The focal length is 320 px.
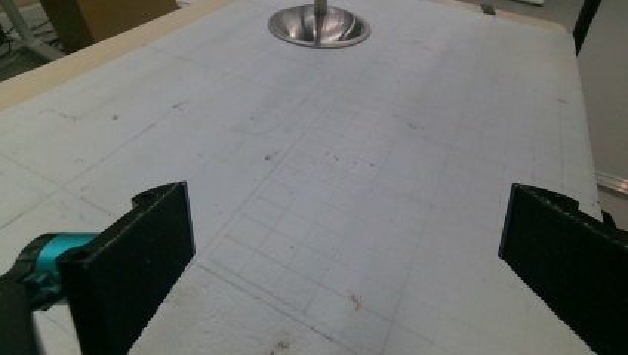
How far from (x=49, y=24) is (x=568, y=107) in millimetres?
2197

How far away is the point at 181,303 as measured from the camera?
0.186 metres

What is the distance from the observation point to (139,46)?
0.399m

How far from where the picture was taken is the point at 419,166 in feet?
0.911

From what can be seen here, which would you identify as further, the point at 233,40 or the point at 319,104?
the point at 233,40

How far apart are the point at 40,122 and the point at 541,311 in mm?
420

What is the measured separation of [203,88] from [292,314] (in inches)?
10.11

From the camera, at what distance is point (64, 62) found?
365 millimetres

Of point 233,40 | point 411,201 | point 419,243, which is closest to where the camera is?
point 419,243

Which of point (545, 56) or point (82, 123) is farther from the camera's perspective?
point (545, 56)

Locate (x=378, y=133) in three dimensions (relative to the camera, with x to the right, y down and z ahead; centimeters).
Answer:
(6.1, -4.1, 30.5)

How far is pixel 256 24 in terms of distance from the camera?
46.2 cm

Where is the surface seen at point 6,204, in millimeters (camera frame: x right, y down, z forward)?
(-218, 19, 227)

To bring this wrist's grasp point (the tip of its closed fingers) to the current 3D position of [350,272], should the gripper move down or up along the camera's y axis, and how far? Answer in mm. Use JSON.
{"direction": "down", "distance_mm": 54}

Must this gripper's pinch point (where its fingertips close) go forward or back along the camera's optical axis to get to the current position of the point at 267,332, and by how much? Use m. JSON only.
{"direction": "forward", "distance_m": 0.065}

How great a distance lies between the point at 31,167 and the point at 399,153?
0.989ft

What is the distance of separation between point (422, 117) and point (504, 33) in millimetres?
299

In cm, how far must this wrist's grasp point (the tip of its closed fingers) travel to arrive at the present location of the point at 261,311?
10.9

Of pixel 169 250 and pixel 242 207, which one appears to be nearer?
pixel 169 250

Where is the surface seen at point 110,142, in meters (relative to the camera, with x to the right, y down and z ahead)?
(-0.177, -0.030, 0.277)

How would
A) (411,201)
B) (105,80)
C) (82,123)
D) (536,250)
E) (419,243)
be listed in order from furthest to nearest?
(105,80) → (82,123) → (411,201) → (419,243) → (536,250)

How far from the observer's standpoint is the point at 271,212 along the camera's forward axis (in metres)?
0.236

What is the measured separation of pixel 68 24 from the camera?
137.7 cm

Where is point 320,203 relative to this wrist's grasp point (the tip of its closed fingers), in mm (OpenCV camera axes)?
(-5, 12, 131)

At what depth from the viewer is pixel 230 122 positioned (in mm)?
305

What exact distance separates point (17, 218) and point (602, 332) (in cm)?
30.4

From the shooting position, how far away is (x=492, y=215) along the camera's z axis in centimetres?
24.5
